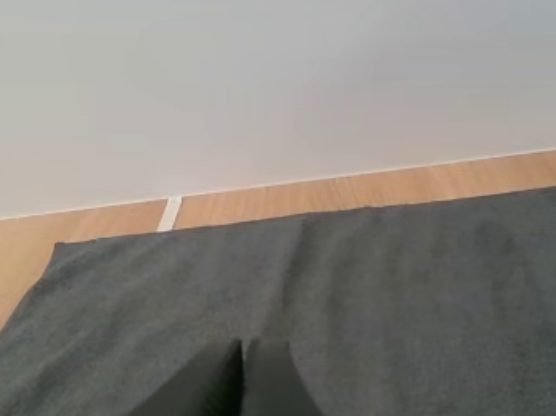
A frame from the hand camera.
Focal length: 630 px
Give the depth of the spot at x=90, y=289 relative to the camera. I need it in millimetres.
410
distance from camera to the spot at x=102, y=244, in millimetres?
459
Under 700mm from the camera, the spot at x=34, y=61?
Yes
distance from camera to the spot at x=122, y=142, in millimetres?
490
Is the spot at x=233, y=63 less than 240mm from the camera?
No
